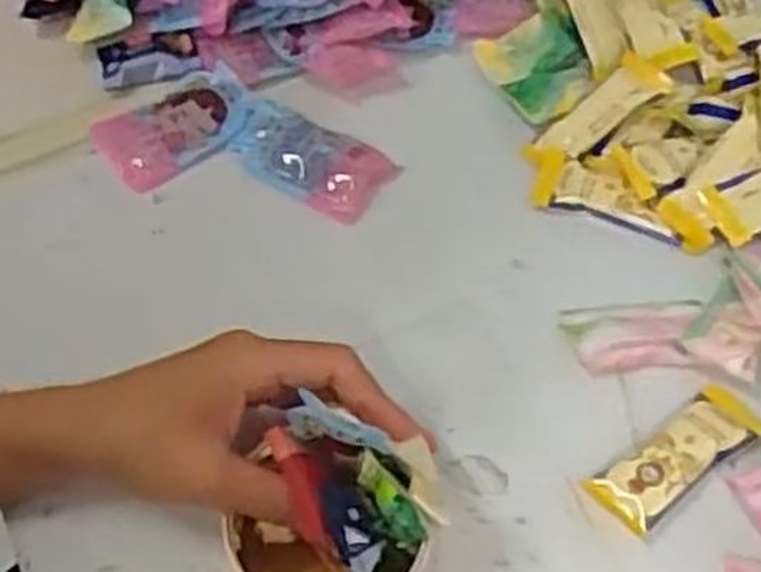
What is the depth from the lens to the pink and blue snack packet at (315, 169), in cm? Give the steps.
Edge pixels: (244, 123), (377, 193)
Real size across the line of sight ≈ 7.9 cm
Apparent size = √((377 − 244)² + (193 − 123)²) = 150 px
Focal length ≈ 1080 px
Distance = focal length × real size / apparent size = 1080 × 7.9 / 150 = 56.9 cm
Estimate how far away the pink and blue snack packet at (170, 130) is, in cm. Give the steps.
Edge pixels: (105, 156), (251, 95)
Real size across the line of sight ≈ 8.6 cm
Apparent size = √((251 − 105)² + (156 − 95)²) = 158 px
Distance = focal length × real size / apparent size = 1080 × 8.6 / 158 = 58.8 cm
